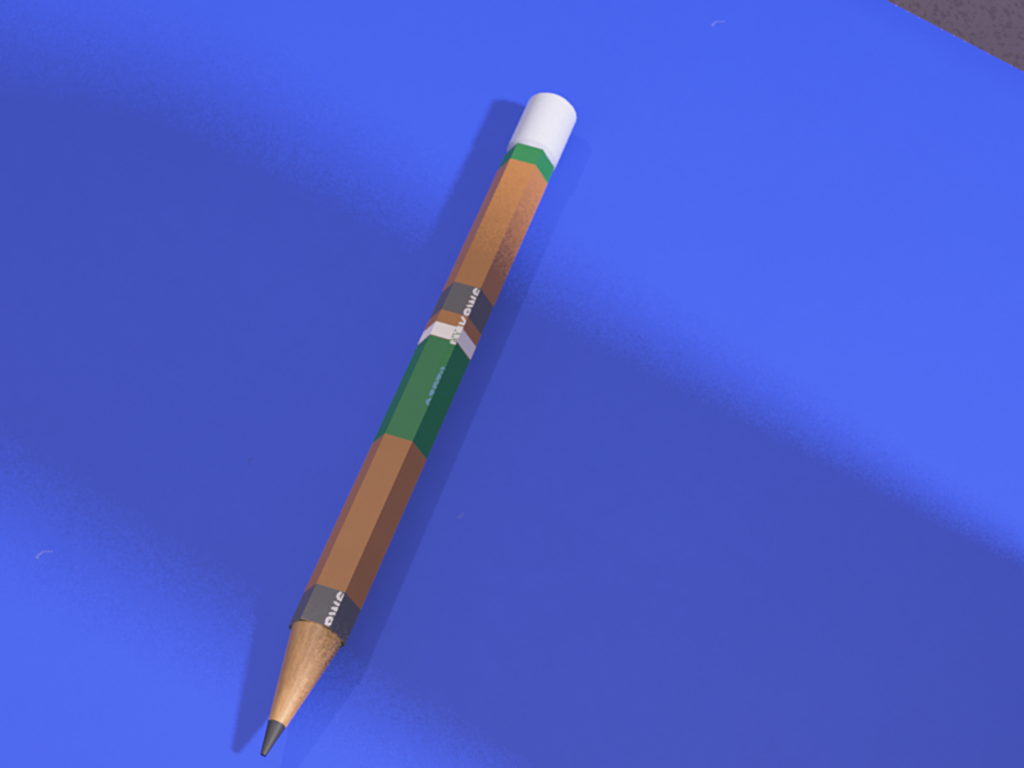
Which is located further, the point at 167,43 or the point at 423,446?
the point at 167,43

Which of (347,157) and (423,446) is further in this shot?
(347,157)

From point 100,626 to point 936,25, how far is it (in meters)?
0.202

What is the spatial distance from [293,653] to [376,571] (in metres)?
0.020

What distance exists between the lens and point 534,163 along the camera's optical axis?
377mm

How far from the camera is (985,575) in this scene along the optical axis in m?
0.339

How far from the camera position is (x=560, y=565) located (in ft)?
1.112

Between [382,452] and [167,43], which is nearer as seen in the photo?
[382,452]

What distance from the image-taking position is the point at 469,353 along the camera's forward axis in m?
0.357

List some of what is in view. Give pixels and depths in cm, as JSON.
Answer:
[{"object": "pencil", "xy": [418, 408], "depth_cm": 34.6}]

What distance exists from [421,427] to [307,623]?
41 millimetres

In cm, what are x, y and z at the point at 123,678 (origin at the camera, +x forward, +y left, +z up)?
(32.6, 6.1, -4.6)

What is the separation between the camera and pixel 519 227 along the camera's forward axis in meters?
0.372

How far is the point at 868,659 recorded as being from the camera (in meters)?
0.330

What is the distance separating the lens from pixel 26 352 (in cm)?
36.3

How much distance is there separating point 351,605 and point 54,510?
55mm

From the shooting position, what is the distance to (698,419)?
0.356 metres

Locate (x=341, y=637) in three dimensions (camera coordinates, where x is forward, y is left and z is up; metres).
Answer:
(0.324, 0.027, -0.039)
